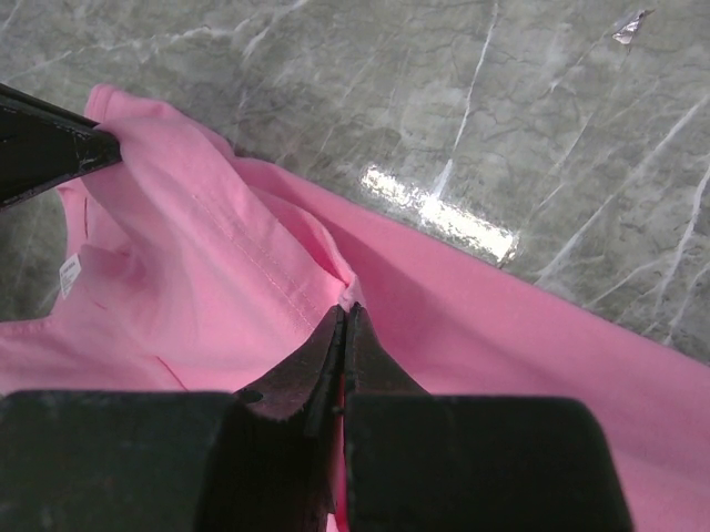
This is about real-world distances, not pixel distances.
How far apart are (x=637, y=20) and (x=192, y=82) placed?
23.7 cm

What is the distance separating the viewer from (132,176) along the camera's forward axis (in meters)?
0.211

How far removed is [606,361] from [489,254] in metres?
0.063

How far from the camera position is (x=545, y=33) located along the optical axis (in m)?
0.186

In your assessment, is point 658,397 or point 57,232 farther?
point 57,232

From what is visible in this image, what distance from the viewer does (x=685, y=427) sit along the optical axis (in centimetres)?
16.1

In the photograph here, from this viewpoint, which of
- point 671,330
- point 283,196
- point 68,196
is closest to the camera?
point 671,330

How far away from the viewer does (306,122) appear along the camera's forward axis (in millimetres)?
234

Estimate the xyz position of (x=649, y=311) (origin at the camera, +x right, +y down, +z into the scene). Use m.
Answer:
(0.111, 0.019, 0.168)

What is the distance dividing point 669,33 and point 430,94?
0.313ft

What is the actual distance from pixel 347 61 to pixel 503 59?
7.9cm

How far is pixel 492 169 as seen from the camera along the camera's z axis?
0.194 metres

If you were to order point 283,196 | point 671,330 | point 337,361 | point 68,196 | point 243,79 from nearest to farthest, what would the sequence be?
1. point 337,361
2. point 671,330
3. point 283,196
4. point 243,79
5. point 68,196

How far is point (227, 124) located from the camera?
25.7 centimetres

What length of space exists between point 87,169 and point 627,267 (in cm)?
23.9

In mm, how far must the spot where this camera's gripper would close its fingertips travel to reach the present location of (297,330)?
27

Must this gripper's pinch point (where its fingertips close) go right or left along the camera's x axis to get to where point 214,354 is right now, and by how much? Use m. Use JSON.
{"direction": "left", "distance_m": 0.071}

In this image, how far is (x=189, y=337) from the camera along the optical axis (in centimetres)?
22.8

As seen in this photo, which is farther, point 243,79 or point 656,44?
point 243,79

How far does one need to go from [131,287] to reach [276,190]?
10.8 centimetres

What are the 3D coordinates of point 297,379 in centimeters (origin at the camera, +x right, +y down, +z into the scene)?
(-1.3, 2.3, 8.5)

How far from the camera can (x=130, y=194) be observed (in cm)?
22.0

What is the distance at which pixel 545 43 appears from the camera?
0.186 metres

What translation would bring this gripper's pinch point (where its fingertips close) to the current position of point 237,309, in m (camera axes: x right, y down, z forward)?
(-0.051, 0.002, 0.046)

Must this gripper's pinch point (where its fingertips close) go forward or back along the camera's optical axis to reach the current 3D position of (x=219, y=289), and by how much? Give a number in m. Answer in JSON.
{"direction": "forward", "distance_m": 0.051}

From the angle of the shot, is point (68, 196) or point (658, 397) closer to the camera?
point (658, 397)

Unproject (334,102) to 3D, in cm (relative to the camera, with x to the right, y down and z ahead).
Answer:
(-1.5, -8.4, 22.8)
